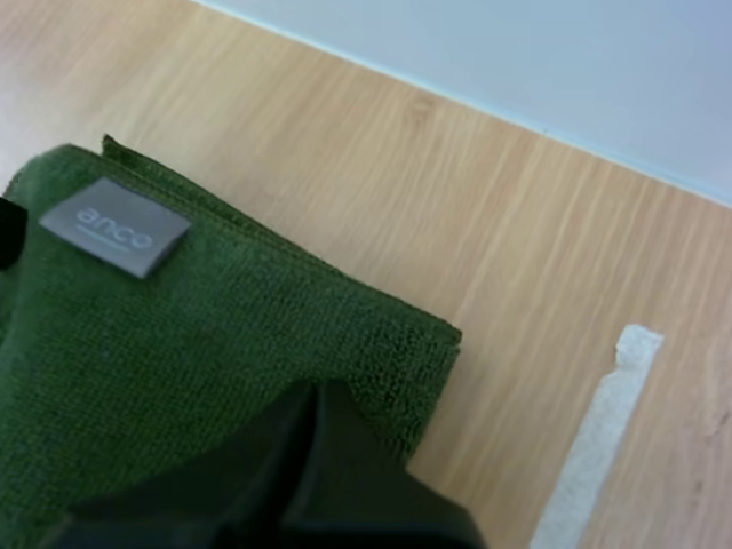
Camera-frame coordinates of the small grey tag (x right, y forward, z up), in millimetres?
(-79, 136, 17)
